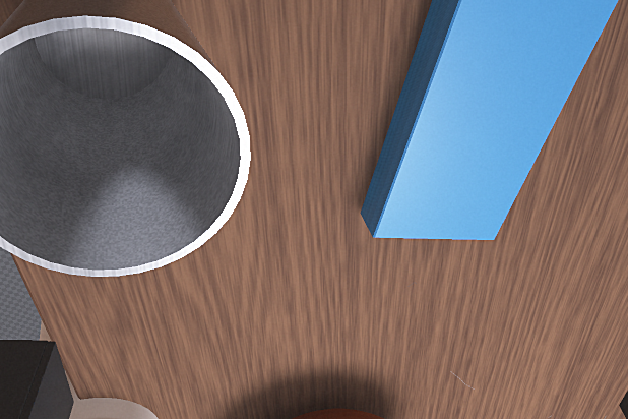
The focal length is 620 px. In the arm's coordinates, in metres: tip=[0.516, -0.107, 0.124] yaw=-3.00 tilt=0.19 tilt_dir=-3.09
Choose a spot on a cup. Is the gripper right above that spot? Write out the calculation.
Cup: pixel (95, 137)
Where the gripper would land: (215, 12)
Offset right in the image ≈ -0.055 m
Offset up in the image ≈ -0.036 m
Image right, in the arm's axes = (cos(yaw), sin(yaw)) = (cos(-3.00), sin(-3.00)) = (-0.990, -0.141)
Image up, in the arm's axes = (-sin(yaw), cos(yaw)) = (0.141, -0.990)
Move = offset right × image right + offset up × image up = -0.055 × (-0.990, -0.141) + (-0.036) × (0.141, -0.990) = (0.049, 0.043) m
New position = tip + move = (0.516, -0.107) + (0.049, 0.043) = (0.565, -0.064) m
Length of the move = √(0.049² + 0.043²) = 0.065 m
Lined up (within 0.02 m)? 0.065 ≥ 0.02, so no
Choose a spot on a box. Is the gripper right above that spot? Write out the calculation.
Box: pixel (477, 113)
Where the gripper would land: (215, 12)
Offset right in the image ≈ 0.117 m
Offset up in the image ≈ -0.046 m
Image right, in the arm's axes = (cos(yaw), sin(yaw)) = (cos(-3.00), sin(-3.00)) = (-0.990, -0.141)
Image up, in the arm's axes = (-sin(yaw), cos(yaw)) = (0.141, -0.990)
Move = offset right × image right + offset up × image up = 0.117 × (-0.990, -0.141) + (-0.046) × (0.141, -0.990) = (-0.122, 0.029) m
New position = tip + move = (0.516, -0.107) + (-0.122, 0.029) = (0.394, -0.078) m
Length of the move = √((-0.122)² + 0.029²) = 0.125 m
Lined up (within 0.02 m)? 0.125 ≥ 0.02, so no
